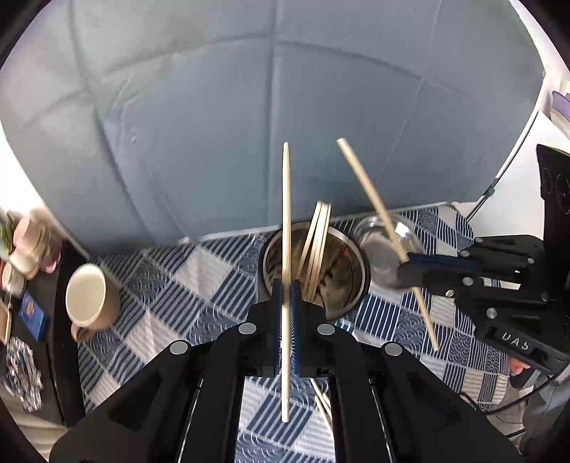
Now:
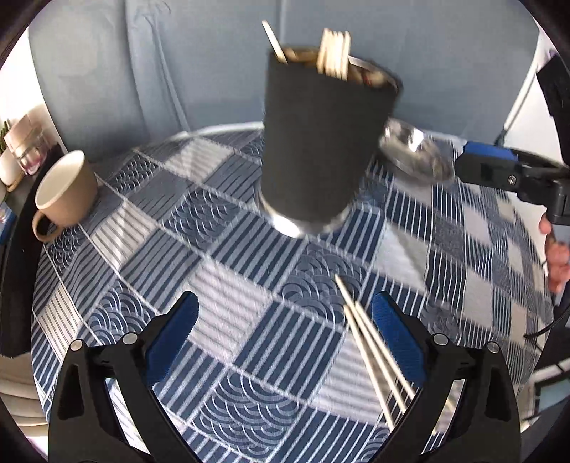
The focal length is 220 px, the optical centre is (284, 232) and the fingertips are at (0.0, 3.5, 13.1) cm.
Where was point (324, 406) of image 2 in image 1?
[301, 450]
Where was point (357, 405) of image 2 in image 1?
[322, 450]
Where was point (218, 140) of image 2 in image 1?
[217, 252]
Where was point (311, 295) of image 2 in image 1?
[294, 390]
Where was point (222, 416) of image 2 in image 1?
[240, 455]
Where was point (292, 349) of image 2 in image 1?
[281, 421]
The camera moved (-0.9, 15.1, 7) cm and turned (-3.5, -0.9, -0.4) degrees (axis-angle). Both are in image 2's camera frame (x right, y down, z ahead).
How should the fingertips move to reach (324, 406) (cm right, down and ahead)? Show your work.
In image 1: (301, 450)
Lens distortion: noticeable, but triangulation still works here
Corrected for the turn = (301, 450) rotated by (3.5, 0.9, 0.4) degrees = (302, 425)
Disparity in x = 302 - 324 = -22 px
Pixels from centre = 302 - 284 = 18 px
Depth = (focal length · move right - pixels from centre · move ahead) / disparity = (220 · (-0.9) - 18 · 7) / (-22) = (-198 - 126) / (-22) = -324 / (-22) = 14.7 cm
Right of the camera ≈ 3.6 cm
Down from the camera ≈ 15.4 cm
From the fingertips = (right, down, depth) - fingertips = (3.6, 15.4, 14.7) - (0.0, 3.5, 13.1) = (3.6, 11.9, 1.6) cm
If I closed now, would that point be between the fingertips? no
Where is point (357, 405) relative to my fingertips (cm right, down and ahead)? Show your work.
In image 1: (322, 450)
Lens distortion: too large to triangulate
Estimated depth ≈ 14.1 cm
Right of the camera ≈ 6.5 cm
Down from the camera ≈ 15.3 cm
From the fingertips = (right, down, depth) - fingertips = (6.5, 15.3, 14.1) - (0.0, 3.5, 13.1) = (6.5, 11.8, 1.0) cm
If I closed now, would that point be between the fingertips? no
